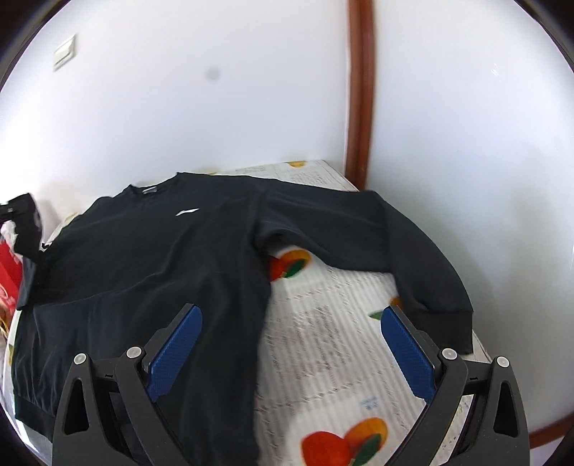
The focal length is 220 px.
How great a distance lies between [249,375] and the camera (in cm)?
14.0

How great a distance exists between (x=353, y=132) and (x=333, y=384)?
597mm

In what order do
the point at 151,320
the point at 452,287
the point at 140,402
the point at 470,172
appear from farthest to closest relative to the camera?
the point at 470,172
the point at 452,287
the point at 151,320
the point at 140,402

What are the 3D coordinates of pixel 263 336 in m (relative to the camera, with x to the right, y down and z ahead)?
(-0.030, 0.099, 0.220)

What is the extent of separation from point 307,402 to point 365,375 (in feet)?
0.203

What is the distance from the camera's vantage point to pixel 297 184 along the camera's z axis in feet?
1.466

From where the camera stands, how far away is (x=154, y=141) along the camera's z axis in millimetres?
439

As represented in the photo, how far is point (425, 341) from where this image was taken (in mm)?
72

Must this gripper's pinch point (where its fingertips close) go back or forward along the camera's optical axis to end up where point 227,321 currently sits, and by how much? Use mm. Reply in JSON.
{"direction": "forward", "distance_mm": 69}

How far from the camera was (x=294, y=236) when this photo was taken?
0.284m

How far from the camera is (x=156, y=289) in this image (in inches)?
9.36

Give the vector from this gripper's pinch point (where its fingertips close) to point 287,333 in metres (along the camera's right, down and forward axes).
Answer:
(-0.005, 0.060, 0.095)

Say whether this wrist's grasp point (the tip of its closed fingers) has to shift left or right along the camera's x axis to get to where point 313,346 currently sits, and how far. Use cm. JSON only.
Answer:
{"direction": "right", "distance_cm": 2.2}

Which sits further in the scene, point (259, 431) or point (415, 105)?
point (415, 105)

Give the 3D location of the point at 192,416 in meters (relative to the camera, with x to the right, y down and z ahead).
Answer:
(-0.080, 0.140, 0.125)

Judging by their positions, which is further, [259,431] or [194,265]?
[194,265]

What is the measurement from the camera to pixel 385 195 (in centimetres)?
54.5

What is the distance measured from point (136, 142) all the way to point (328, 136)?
52.6 centimetres

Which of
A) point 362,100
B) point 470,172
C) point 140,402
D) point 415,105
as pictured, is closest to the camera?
point 140,402

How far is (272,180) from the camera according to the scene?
458 millimetres

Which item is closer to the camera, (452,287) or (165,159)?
(452,287)

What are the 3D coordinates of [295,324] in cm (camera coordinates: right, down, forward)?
(0.5, 8.8, 23.2)

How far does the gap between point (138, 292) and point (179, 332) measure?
210mm

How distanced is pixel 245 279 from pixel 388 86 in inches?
20.75

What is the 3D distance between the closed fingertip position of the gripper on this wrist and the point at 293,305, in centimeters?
12.6

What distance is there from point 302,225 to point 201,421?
0.940 feet

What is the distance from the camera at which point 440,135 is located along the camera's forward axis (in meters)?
0.316
